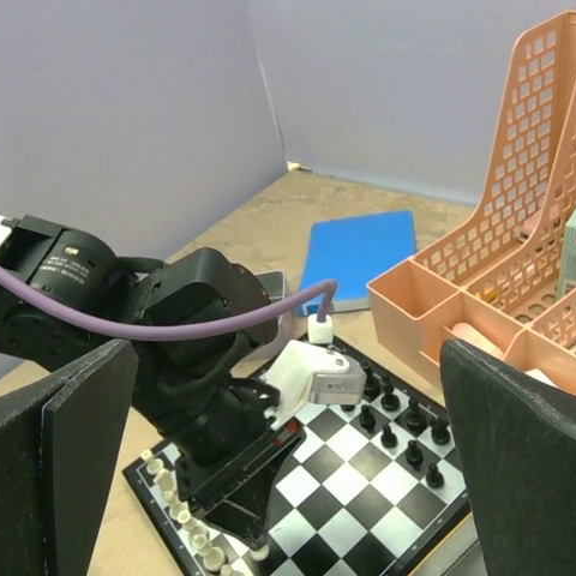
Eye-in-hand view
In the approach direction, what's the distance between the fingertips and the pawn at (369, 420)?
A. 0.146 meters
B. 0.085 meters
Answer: A
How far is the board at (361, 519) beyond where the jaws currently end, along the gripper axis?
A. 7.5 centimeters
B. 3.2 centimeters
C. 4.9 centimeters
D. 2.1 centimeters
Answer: C
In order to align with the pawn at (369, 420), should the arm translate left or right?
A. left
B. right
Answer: B
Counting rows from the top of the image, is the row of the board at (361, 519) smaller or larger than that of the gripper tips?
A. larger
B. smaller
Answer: A
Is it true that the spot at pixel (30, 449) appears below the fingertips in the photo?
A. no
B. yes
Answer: B
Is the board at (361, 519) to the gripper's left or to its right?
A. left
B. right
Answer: B
